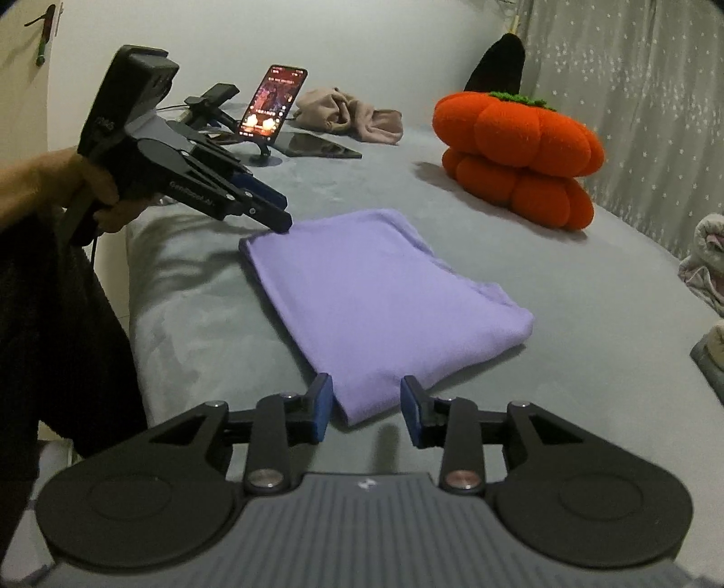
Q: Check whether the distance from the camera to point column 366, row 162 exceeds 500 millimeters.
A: yes
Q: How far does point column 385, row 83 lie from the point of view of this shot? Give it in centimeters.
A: About 187.6 centimeters from the camera.
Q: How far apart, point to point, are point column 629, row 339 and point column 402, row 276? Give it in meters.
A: The distance is about 0.294 meters.
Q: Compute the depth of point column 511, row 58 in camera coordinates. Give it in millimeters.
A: 1939 millimeters from the camera.
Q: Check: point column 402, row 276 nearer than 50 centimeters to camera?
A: yes
